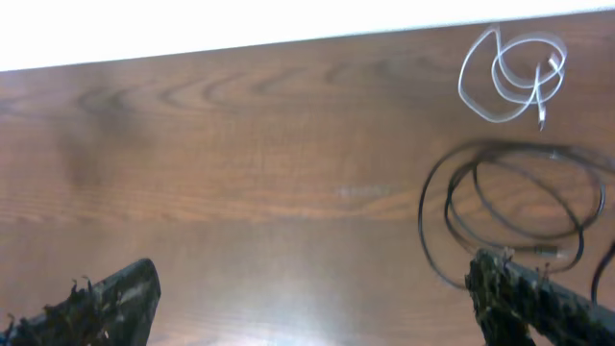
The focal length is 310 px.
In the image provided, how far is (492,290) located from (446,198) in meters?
0.43

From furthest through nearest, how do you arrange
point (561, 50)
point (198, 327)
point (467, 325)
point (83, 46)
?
1. point (83, 46)
2. point (561, 50)
3. point (198, 327)
4. point (467, 325)

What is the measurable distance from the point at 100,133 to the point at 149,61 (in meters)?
0.18

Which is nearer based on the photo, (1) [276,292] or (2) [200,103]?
(1) [276,292]

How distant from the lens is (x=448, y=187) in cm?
48.1

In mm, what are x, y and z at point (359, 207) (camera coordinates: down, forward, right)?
(56, 494, 87)

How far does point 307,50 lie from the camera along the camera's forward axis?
0.60 meters

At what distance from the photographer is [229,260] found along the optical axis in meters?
0.50

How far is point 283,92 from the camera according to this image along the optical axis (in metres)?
0.58

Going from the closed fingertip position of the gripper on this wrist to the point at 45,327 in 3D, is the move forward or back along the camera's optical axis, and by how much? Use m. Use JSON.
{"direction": "back", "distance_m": 0.037}

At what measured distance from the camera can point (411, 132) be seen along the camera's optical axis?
51.7 cm

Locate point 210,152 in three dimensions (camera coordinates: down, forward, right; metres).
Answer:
(-0.035, 0.567, -0.170)

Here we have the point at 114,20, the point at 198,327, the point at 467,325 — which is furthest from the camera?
the point at 114,20

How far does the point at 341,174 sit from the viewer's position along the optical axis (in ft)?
1.69

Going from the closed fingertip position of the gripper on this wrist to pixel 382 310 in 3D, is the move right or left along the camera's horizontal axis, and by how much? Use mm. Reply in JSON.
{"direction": "right", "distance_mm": 112}

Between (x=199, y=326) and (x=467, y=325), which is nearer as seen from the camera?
(x=467, y=325)

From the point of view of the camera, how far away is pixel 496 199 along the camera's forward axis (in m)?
0.46

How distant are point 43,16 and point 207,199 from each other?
1.491 ft

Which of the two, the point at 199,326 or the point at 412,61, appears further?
the point at 412,61

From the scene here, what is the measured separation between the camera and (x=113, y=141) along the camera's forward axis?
608 mm

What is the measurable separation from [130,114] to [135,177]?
0.14 metres

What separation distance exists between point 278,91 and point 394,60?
0.22m

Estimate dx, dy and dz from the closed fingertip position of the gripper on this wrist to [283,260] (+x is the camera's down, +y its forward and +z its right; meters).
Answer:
(0.105, 0.393, -0.032)

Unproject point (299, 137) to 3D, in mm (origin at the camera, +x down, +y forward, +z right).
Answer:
(-59, 547, -9)

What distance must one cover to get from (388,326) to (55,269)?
574 mm

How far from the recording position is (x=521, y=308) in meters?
0.07

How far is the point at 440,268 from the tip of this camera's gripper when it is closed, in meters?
0.42
